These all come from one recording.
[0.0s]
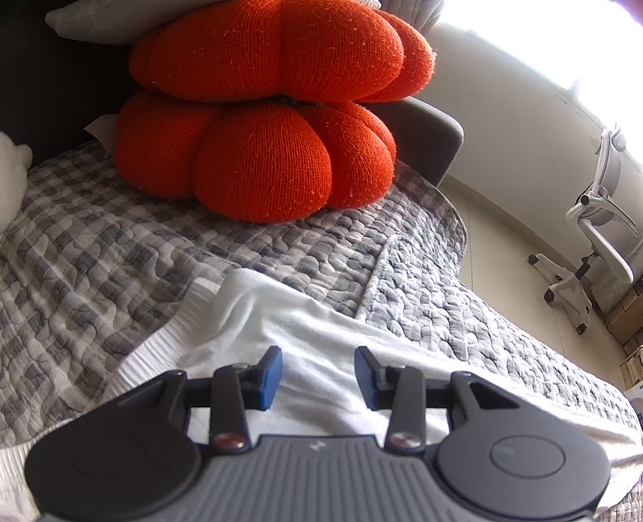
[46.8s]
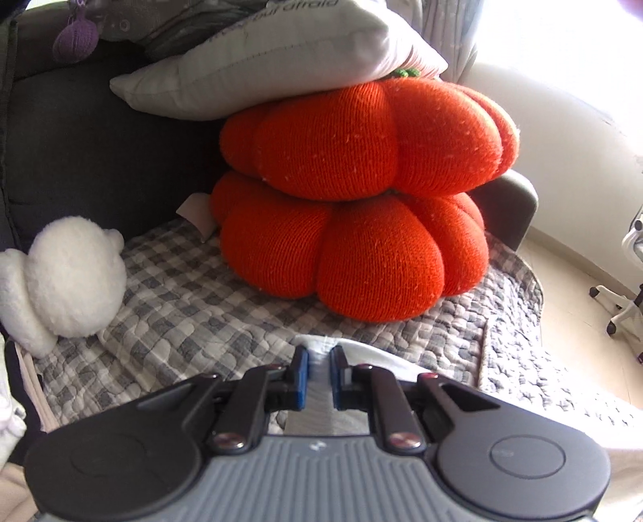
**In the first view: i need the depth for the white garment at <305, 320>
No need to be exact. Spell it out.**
Nineteen centimetres

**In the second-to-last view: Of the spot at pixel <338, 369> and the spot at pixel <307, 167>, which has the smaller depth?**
The spot at pixel <338, 369>

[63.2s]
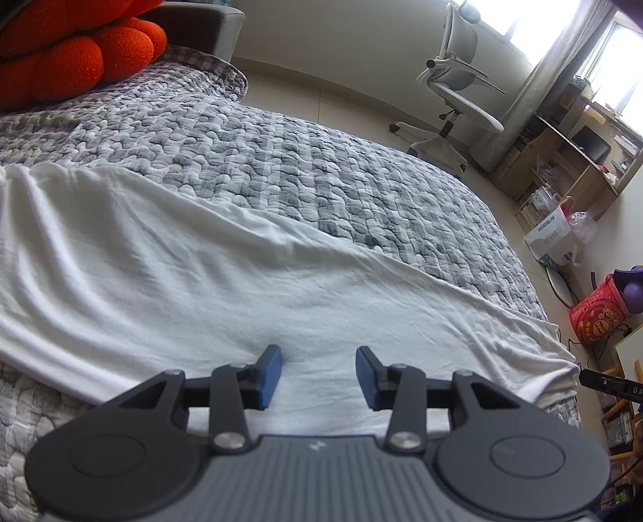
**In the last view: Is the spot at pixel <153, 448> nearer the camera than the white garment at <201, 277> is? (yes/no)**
Yes

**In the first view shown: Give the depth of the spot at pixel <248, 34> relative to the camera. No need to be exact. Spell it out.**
Seventeen centimetres

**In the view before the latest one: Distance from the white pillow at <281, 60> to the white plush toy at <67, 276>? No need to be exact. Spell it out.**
Twenty-four centimetres

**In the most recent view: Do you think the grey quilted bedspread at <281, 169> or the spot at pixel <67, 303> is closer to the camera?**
The spot at pixel <67, 303>

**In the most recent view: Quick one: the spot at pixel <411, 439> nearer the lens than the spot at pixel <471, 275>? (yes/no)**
Yes

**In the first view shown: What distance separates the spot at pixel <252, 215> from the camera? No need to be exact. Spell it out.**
Twenty-five centimetres

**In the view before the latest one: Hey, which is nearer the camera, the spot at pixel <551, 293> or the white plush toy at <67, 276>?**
The white plush toy at <67, 276>

